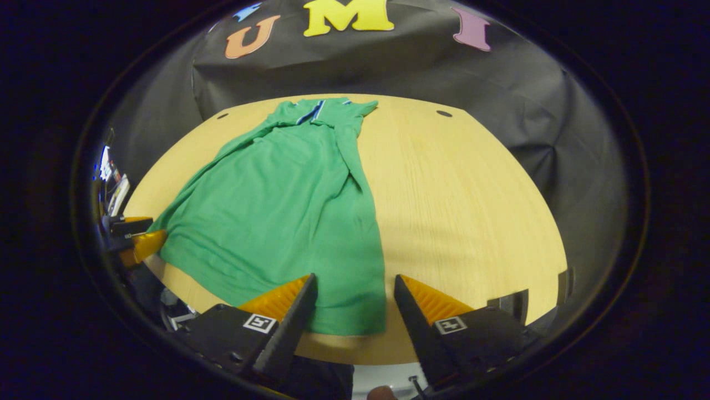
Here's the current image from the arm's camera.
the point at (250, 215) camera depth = 7 in
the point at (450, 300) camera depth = 4 in
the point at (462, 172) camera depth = 10 in
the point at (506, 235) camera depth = 7 in
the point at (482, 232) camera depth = 7 in
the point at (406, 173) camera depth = 10 in
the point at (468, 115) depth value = 19 in
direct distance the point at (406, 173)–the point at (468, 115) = 21 in
